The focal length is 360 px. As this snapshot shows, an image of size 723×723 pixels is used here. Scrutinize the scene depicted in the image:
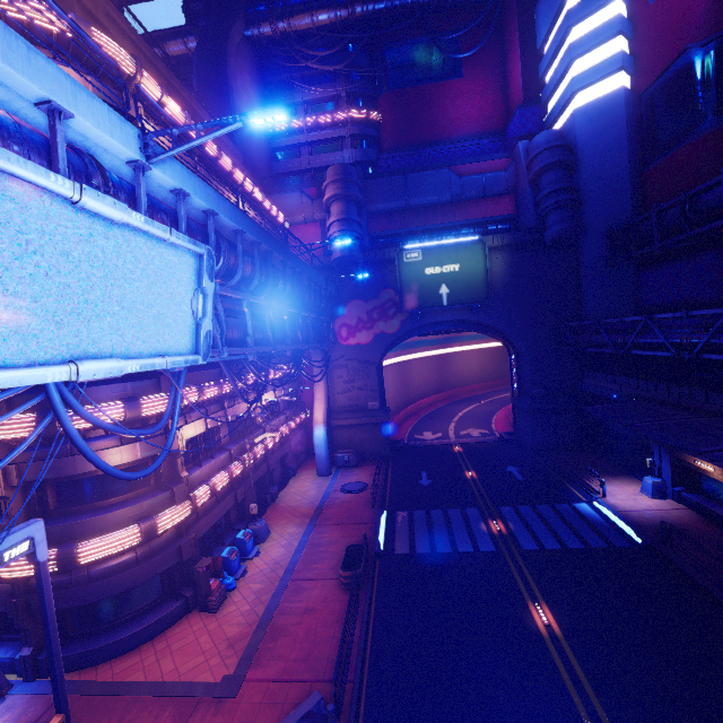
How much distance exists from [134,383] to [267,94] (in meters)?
42.2

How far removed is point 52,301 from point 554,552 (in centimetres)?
2079

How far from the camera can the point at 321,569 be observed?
17422mm

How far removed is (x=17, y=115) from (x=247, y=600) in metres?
17.5

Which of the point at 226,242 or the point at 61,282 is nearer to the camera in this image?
the point at 61,282

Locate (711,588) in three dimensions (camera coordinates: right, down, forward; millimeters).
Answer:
(13420, 8694, 13875)

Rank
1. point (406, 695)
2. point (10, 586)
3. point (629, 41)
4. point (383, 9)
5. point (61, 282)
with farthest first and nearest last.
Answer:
point (383, 9), point (629, 41), point (10, 586), point (406, 695), point (61, 282)

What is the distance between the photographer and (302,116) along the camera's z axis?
135 feet

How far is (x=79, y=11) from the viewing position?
14.9m

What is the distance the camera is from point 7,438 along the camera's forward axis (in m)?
12.1

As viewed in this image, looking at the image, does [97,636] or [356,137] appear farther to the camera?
[356,137]

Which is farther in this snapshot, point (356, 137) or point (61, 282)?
point (356, 137)

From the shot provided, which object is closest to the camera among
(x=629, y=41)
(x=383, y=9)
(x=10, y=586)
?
(x=10, y=586)

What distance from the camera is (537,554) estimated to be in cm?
1728

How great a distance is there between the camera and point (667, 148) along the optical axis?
954 inches

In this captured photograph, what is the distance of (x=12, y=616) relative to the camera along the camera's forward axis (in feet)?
41.2

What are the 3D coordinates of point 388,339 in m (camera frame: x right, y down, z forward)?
(2.38, -1.98, 32.47)

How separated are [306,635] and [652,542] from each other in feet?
53.0

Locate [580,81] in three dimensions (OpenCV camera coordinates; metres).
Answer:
(17.14, -21.92, 28.34)

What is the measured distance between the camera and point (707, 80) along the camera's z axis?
20984 millimetres

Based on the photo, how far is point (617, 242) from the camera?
1067 inches

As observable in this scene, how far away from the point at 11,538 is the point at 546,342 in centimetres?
3339

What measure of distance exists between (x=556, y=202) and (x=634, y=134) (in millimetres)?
7432
